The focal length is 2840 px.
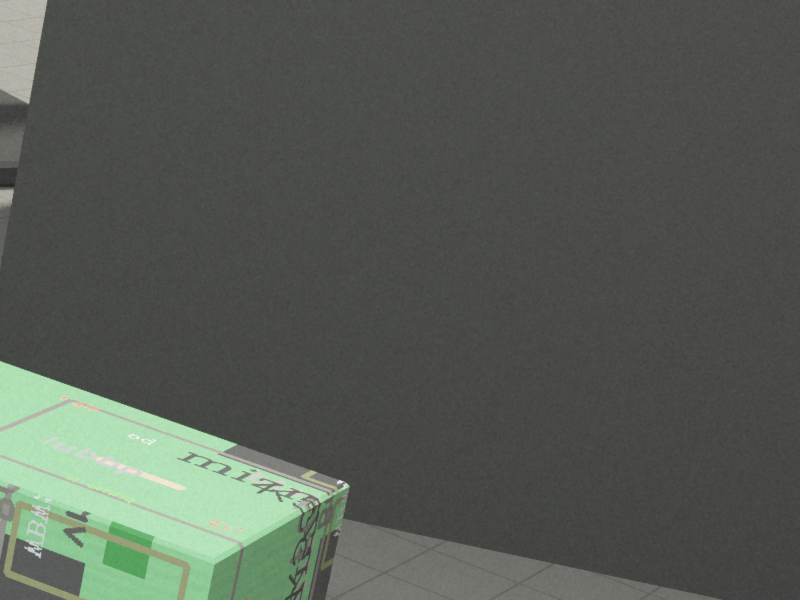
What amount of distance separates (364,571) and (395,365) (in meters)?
0.058

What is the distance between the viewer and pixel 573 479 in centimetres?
77.4

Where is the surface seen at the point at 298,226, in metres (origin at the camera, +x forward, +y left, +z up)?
(0.758, 0.027, 0.020)

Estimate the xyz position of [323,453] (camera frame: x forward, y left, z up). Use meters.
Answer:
(0.775, 0.021, -0.042)

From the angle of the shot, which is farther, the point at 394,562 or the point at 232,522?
the point at 394,562

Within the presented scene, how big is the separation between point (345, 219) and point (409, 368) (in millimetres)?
45

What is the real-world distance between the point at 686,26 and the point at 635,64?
1.6 centimetres

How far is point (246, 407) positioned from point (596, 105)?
0.413 ft

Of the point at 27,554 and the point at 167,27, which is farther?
the point at 167,27

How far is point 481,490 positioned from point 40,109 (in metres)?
0.157

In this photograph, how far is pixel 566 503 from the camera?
0.776 m

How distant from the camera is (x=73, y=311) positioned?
30.22 inches

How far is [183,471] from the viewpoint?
568mm

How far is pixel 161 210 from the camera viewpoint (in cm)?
75.9

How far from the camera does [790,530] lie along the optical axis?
0.775 m

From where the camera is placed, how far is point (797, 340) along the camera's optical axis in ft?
2.494

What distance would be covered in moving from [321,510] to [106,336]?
8.30 inches

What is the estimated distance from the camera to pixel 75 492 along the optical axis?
544mm

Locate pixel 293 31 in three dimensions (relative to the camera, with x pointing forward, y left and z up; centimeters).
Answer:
(74.4, 2.8, 7.0)

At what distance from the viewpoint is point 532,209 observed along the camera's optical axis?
0.754 metres

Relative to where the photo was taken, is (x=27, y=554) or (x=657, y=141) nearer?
(x=27, y=554)
